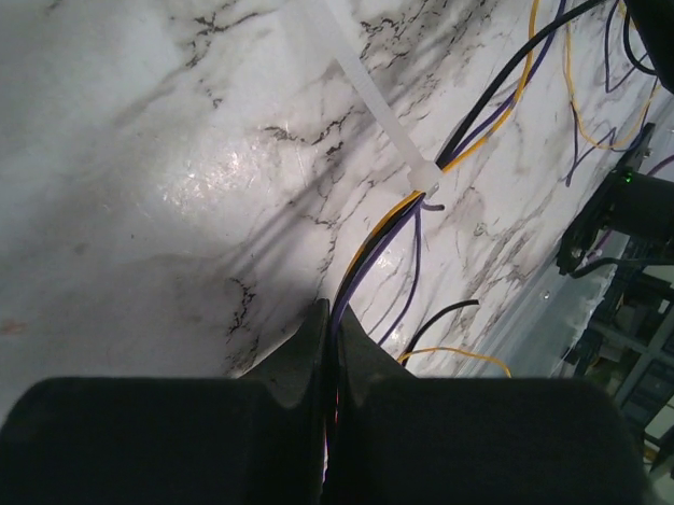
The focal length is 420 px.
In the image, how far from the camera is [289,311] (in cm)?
13.9

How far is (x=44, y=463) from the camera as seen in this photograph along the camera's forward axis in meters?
0.030

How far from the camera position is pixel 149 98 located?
8.1 centimetres

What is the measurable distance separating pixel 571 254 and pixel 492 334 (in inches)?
5.44

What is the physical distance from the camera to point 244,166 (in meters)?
0.104

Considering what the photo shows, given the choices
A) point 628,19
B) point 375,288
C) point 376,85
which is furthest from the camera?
point 628,19

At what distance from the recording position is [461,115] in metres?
0.167

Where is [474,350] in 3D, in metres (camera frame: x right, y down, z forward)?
(0.104, 0.074, 0.319)

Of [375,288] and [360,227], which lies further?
[375,288]

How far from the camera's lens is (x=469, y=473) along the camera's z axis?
29mm

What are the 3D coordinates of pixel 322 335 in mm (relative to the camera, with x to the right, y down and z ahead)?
(-4, 21, 108)

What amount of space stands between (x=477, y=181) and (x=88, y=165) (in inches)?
6.67

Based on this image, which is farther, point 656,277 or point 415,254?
point 656,277

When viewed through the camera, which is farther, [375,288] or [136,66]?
[375,288]

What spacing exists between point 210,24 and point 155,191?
0.036m

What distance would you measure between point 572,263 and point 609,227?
0.243ft

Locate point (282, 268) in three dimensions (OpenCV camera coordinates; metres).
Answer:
(-0.016, 0.005, 0.128)

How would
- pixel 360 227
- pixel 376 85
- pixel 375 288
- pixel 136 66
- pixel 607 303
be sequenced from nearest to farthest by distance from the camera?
pixel 136 66 → pixel 376 85 → pixel 360 227 → pixel 375 288 → pixel 607 303

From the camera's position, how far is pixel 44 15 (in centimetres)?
6.6

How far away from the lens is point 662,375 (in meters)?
2.556

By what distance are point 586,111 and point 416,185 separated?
20.2cm

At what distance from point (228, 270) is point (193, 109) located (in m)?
0.043

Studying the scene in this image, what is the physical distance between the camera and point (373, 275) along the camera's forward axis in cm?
16.8
